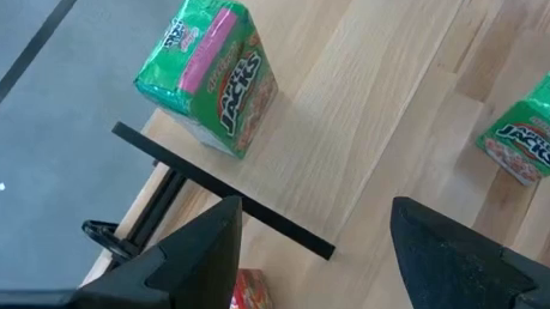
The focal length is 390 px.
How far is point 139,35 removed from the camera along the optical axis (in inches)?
63.13

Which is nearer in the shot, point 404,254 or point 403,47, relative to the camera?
point 404,254

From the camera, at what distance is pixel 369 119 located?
320mm

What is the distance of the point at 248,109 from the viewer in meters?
0.294

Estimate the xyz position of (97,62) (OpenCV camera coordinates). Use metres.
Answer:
(-0.729, -0.378, 1.604)

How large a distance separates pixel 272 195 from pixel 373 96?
119 millimetres

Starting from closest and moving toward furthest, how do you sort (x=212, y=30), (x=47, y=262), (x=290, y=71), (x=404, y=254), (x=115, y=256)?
(x=404, y=254) < (x=212, y=30) < (x=290, y=71) < (x=115, y=256) < (x=47, y=262)

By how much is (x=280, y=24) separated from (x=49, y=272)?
1442mm

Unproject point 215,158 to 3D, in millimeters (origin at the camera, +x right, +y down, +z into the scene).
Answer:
(-51, 3, 331)

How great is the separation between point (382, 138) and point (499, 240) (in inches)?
8.36

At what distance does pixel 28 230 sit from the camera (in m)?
1.471

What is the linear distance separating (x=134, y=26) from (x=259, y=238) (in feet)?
4.717

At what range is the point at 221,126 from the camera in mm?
265

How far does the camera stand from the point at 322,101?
331 mm

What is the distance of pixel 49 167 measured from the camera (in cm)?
152.0

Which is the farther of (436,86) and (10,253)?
(10,253)

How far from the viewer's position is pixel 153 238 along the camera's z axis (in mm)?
476

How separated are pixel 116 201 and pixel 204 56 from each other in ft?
4.432

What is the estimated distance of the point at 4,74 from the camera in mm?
1670

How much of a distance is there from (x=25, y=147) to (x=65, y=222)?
36.8 cm

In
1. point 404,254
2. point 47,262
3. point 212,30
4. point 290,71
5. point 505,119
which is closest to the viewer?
point 404,254

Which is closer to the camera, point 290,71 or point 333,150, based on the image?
point 333,150

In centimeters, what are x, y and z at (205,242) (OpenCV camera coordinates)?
(-1.4, 1.7, 7.7)
